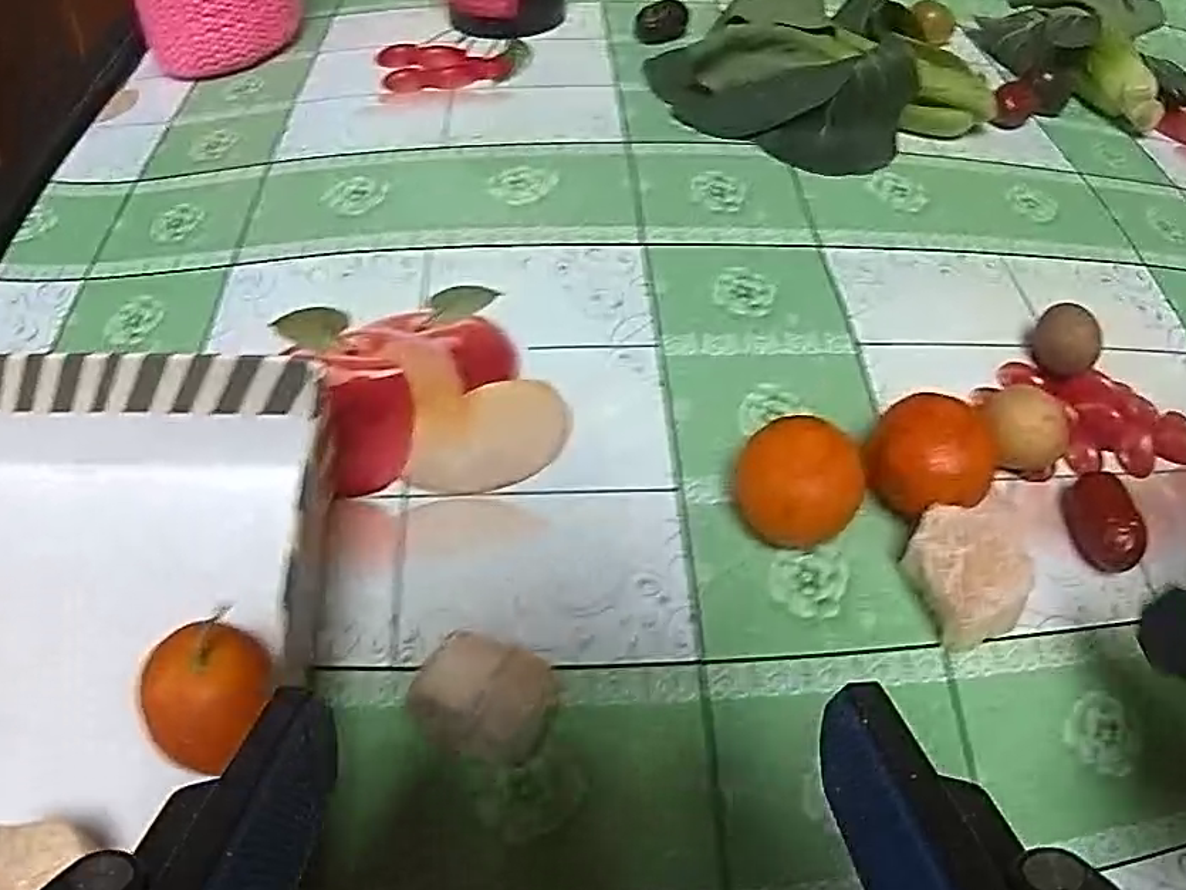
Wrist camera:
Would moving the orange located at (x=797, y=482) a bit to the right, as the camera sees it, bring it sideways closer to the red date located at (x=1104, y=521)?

yes

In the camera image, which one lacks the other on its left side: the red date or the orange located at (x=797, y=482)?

the orange

